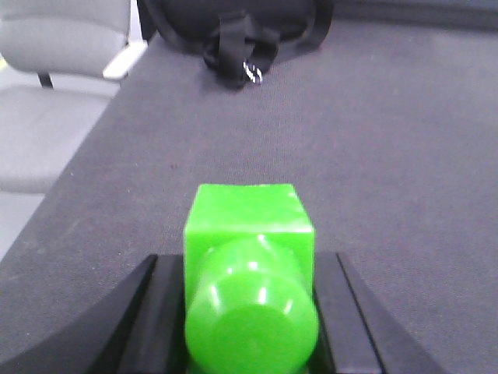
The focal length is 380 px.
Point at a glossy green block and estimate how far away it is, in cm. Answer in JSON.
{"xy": [251, 323], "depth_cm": 7.6}
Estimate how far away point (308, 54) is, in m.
0.660
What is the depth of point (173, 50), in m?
0.671
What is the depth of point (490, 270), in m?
0.353
